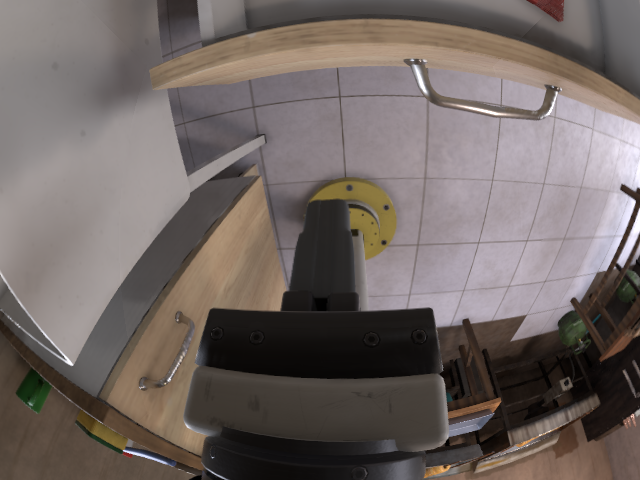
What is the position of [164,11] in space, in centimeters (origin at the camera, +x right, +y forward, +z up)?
(-59.2, 56.2, 87.0)

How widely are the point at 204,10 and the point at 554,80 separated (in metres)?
0.28

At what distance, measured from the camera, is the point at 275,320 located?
0.230 ft

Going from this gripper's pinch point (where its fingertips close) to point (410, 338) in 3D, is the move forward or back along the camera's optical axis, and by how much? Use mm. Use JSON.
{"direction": "back", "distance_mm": 68}

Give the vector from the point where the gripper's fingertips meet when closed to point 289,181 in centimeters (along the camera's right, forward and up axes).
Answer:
(-11.9, 81.0, 20.5)

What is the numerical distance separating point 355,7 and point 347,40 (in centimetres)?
12.4

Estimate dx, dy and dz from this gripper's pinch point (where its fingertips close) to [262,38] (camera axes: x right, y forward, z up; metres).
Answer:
(-0.039, -0.012, 0.106)

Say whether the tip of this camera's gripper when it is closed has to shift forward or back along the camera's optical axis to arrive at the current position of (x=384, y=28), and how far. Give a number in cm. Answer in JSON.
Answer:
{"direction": "back", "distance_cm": 2.1}

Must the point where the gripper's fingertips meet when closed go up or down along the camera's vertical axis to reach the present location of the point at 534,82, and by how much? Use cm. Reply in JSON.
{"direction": "up", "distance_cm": 15.2}

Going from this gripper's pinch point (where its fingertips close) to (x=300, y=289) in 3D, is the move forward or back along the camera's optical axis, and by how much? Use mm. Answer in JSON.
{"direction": "back", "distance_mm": 41}

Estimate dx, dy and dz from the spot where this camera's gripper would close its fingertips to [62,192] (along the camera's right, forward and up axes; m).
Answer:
(-0.249, 0.022, 0.031)

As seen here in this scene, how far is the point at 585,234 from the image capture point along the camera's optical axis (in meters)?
0.89

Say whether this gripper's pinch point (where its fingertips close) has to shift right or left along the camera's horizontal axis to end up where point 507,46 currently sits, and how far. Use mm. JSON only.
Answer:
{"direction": "right", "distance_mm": 116}

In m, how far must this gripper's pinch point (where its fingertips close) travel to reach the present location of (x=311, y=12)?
0.21

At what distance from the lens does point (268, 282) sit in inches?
32.21

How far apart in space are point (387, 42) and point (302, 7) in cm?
14.0

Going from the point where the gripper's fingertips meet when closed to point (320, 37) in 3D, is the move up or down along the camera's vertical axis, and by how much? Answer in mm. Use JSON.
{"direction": "up", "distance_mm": 103}

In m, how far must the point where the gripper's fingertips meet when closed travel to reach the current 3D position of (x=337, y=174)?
0.81

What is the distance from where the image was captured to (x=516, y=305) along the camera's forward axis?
120.7 centimetres

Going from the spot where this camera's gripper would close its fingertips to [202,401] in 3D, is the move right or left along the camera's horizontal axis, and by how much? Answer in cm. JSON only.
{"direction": "left", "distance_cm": 3.5}
